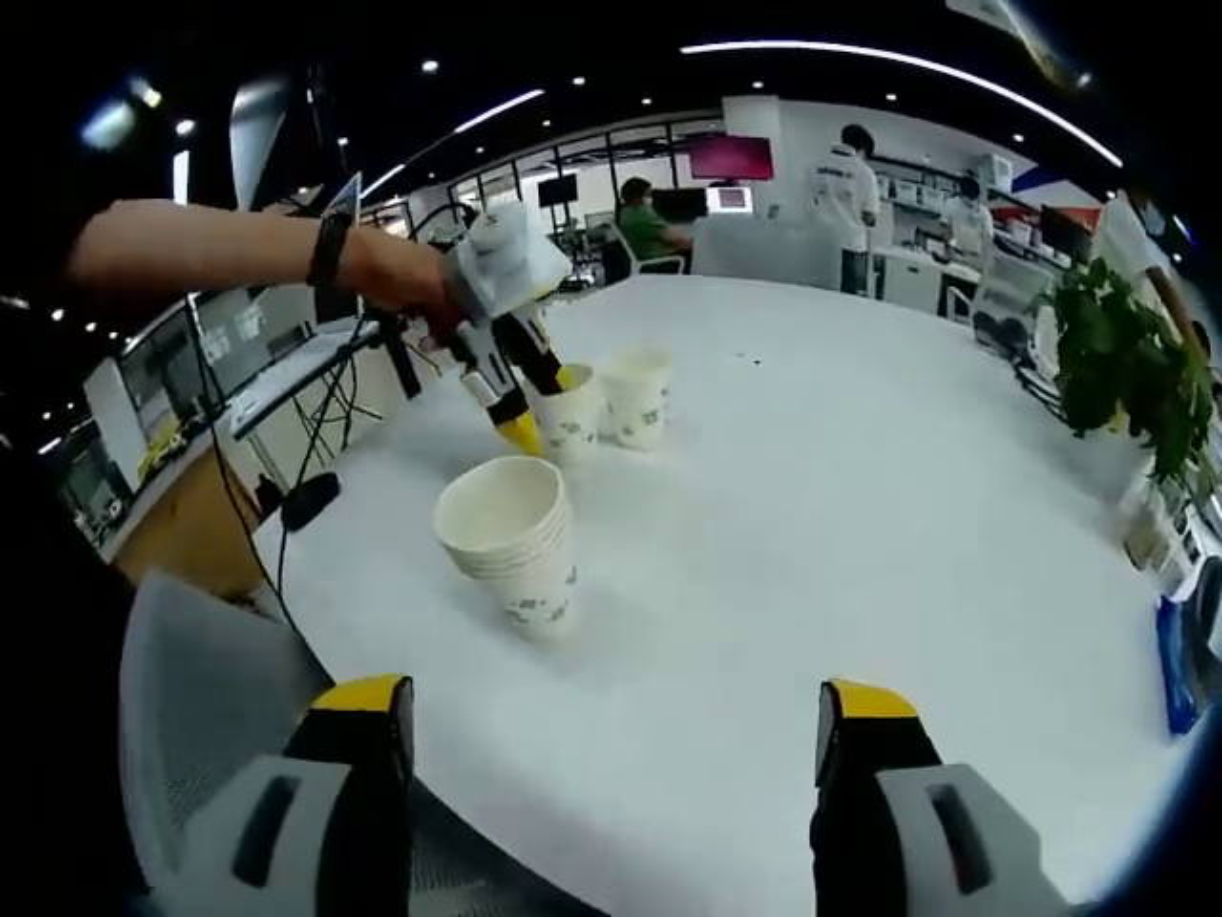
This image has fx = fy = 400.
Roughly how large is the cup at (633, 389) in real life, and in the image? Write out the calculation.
Real span ≈ 9.8 cm
Endpoints: (628, 446), (637, 349)
Apparent span = √((637 - 628)² + (446 - 349)²) = 97 px
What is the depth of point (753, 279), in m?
0.95
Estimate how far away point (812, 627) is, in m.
0.23
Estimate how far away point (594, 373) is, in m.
0.36
